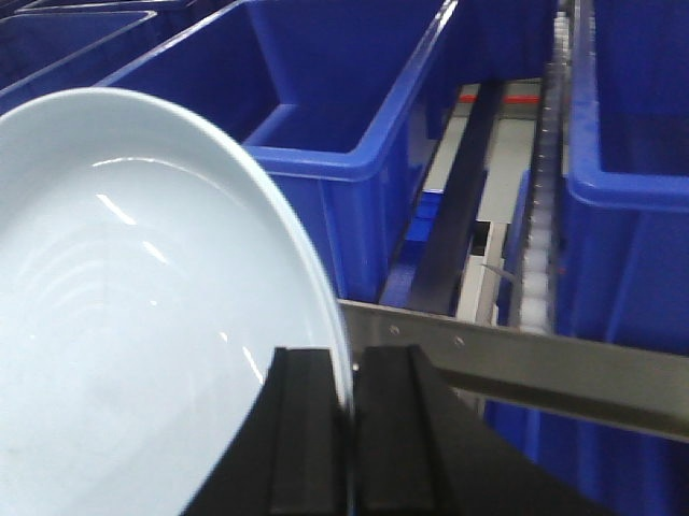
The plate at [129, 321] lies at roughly 7 inches from the camera.
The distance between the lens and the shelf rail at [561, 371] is 18 inches.
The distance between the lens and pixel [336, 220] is 18 inches.
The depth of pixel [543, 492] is 3 inches.
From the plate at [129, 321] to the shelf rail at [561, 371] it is 15 inches.
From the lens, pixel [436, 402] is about 4 inches away.
